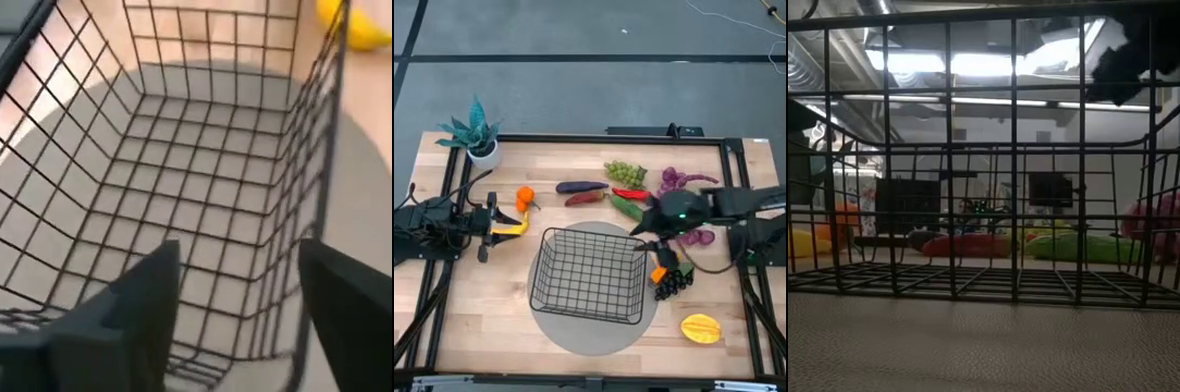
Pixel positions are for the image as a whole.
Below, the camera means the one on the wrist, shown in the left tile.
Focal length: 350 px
<question>How far must the end effector move forward until its tips are level with the basket located at (x=193, y=163) (cm)? No need to be exact. Answer in JSON.</question>
<answer>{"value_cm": 22}</answer>
<question>teleop check: sideways distance from claw to the basket located at (x=193, y=163) (cm)? No need to be exact. Answer in JSON. Use signs: + is right.</question>
<answer>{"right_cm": -3}</answer>
